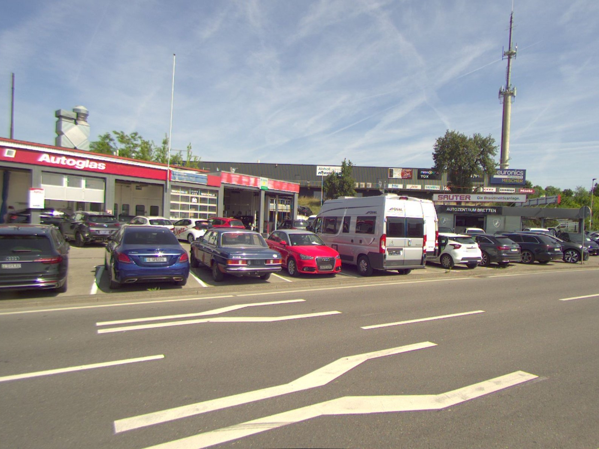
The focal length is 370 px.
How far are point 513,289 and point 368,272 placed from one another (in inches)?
177

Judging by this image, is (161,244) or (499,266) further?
(499,266)

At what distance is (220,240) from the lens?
1154cm

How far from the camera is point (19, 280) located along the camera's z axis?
739 centimetres

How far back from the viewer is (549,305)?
7470 mm

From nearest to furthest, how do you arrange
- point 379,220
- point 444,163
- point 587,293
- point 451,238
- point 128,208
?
point 587,293 → point 379,220 → point 451,238 → point 128,208 → point 444,163

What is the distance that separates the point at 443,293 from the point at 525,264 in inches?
372

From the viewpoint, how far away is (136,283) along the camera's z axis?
30.5 ft

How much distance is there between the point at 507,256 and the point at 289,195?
97.3 feet

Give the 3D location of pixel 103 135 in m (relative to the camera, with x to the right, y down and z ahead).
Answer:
(-21.93, -9.58, 42.08)

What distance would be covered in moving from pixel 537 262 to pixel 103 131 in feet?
142

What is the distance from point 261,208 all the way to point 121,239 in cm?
2436

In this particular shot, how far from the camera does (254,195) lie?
40.1 metres

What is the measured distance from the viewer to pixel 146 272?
8.55 metres

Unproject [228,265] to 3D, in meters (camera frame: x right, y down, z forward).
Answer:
(-1.85, 1.04, 9.68)

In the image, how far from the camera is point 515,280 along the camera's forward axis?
11218 mm

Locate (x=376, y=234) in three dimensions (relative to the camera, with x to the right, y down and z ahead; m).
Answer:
(2.52, 0.31, 11.89)

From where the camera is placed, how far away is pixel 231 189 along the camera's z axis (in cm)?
4092

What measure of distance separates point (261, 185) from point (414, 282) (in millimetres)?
23805

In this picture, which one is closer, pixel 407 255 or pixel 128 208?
pixel 407 255

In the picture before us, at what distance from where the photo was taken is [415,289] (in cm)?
918

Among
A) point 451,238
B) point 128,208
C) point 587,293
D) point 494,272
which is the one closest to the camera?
point 587,293

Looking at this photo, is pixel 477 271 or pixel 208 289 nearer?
pixel 208 289
